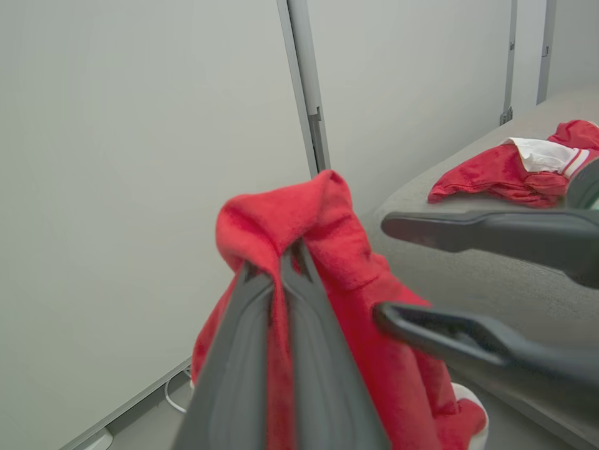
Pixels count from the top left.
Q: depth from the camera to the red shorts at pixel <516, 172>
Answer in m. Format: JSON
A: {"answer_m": 0.462}
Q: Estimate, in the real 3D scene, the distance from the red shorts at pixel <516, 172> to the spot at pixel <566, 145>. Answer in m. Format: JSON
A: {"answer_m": 0.105}
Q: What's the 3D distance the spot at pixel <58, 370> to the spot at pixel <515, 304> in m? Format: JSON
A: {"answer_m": 0.762}
